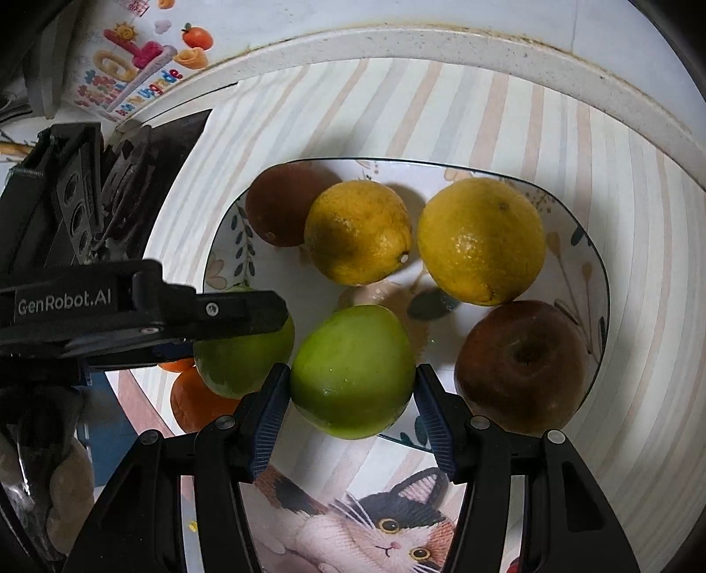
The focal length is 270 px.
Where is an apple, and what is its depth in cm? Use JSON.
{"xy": [351, 385], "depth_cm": 9.6}
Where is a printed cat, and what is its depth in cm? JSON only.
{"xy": [398, 530], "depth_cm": 14.5}
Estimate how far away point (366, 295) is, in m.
0.171
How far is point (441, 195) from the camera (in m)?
0.109
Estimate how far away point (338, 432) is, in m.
0.102
